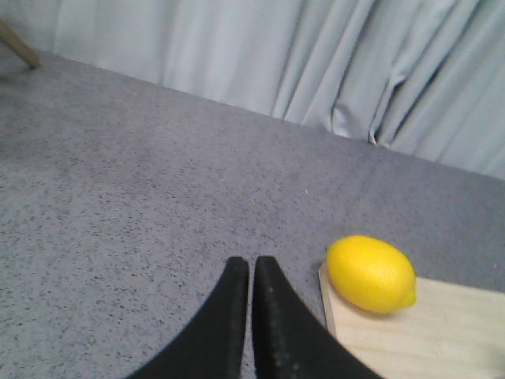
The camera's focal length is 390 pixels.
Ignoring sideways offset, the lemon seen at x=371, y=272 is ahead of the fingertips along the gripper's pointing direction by 0.20 meters.
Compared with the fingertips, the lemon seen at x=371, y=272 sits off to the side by 0.11 meters right.
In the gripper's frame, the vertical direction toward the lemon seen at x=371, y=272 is down.
